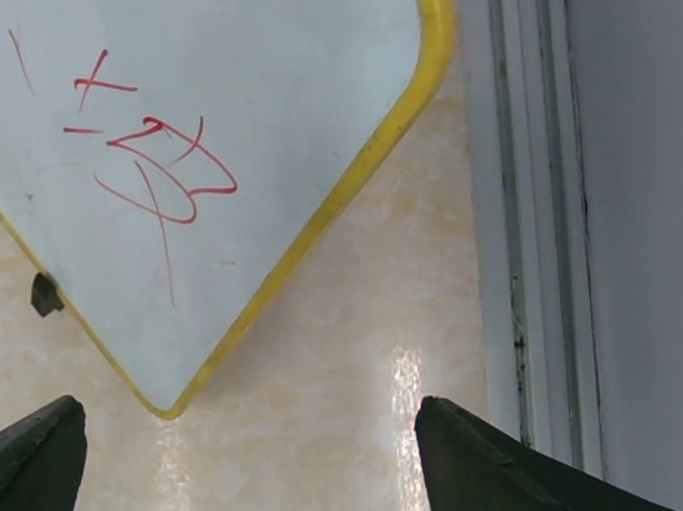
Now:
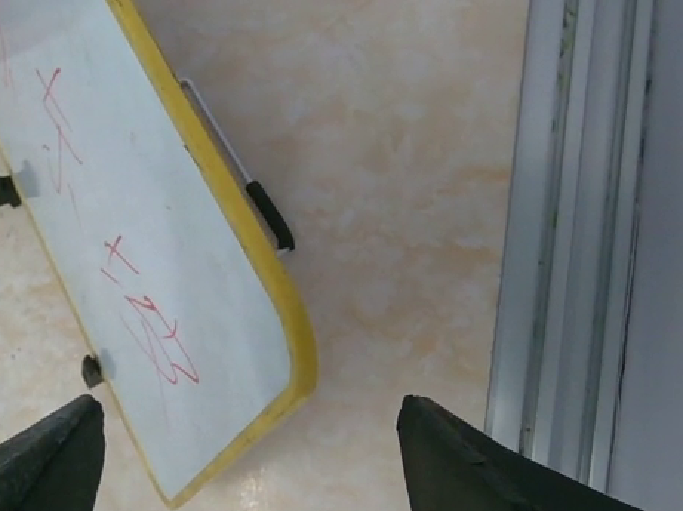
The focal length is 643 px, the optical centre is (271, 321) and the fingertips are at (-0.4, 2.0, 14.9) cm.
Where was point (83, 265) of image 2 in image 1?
[33, 144]
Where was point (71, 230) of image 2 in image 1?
[14, 100]
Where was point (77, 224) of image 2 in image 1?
[25, 84]
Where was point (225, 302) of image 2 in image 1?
[308, 26]
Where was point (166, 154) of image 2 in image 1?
out of view
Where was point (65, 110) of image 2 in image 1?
out of view
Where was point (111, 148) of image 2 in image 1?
out of view
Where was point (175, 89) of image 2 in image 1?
out of view
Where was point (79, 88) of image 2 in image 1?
out of view
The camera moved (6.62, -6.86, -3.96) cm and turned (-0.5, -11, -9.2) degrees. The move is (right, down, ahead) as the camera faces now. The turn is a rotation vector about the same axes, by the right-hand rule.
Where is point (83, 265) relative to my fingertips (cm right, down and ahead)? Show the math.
Same point in image 1: (33, 144)
Lens distortion: small
Without the rotation = (33, 144) rotated by (0.5, 11, 9.2) degrees = (194, 122)
Disparity in y = 122 - 265 = -143 px
Pixels from centre = 122 - 321 = -199 px
Depth = (focal length * move down - pixels from centre * move ahead) / disparity = (643 * (-6.86) - (-199) * (-3.96)) / (-143) = (-4410.98 - 788.04) / (-143) = -5199.02 / (-143) = 36.4 cm
Right of the camera = (x - centre x) * depth / focal length = (83 - 271) * 36.4 / 643 = -10.6 cm
Down from the camera = (y - centre y) * depth / focal length = (265 - 321) * 36.4 / 643 = -3.2 cm
Offset = (right, down, depth) - fingertips = (-10.6, -3.2, 36.4) - (-0.4, 2.0, 14.9) = (-10.2, -5.2, 21.5) cm
Between the fingers? no
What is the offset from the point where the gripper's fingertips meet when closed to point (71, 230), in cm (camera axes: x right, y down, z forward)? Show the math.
Same point in image 1: (14, 100)
Lens distortion: small
Without the rotation = (14, 100) rotated by (0.5, 11, 9.2) degrees = (184, 78)
Disparity in y = 78 - 230 = -152 px
Pixels from centre = 78 - 321 = -243 px
Depth = (focal length * move down - pixels from centre * move ahead) / disparity = (643 * (-6.86) - (-243) * (-3.96)) / (-152) = (-4410.98 - 962.28) / (-152) = -5373.26 / (-152) = 35.4 cm
Right of the camera = (x - centre x) * depth / focal length = (71 - 271) * 35.4 / 643 = -11.0 cm
Down from the camera = (y - centre y) * depth / focal length = (230 - 321) * 35.4 / 643 = -5.0 cm
Offset = (right, down, depth) - fingertips = (-11.0, -5.0, 35.4) - (-0.4, 2.0, 14.9) = (-10.6, -7.0, 20.5) cm
Between the fingers? no
